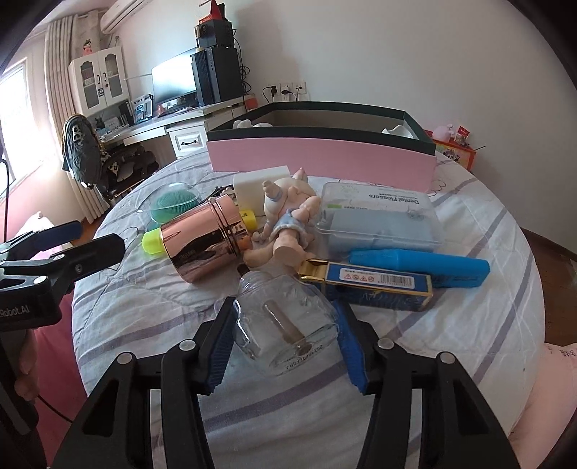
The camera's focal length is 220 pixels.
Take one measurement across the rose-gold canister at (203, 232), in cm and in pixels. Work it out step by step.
True span ≈ 4.3 cm
Edges: (190, 209), (222, 266)
Span in the image = sqrt((222 - 190)^2 + (266 - 209)^2) = 65 px
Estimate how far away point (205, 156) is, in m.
0.342
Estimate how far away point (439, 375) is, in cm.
5.2
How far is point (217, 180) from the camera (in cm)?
26.5
